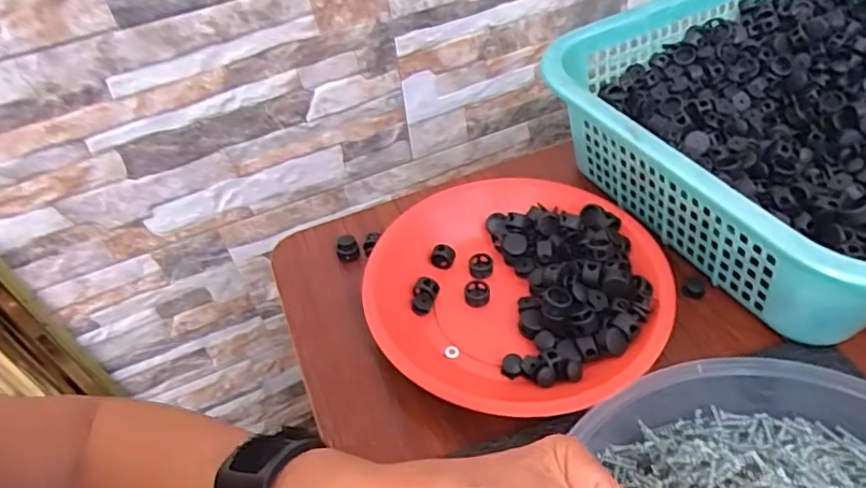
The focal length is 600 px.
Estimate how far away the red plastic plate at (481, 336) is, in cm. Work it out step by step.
Opposite edges: (361, 297), (677, 297)
Physical span: about 21.3 cm
Span in pixels = 677 - 361 = 316 px
Distance = focal length * physical span / span in pixels = 600 * 21.3 / 316 = 40.4 cm
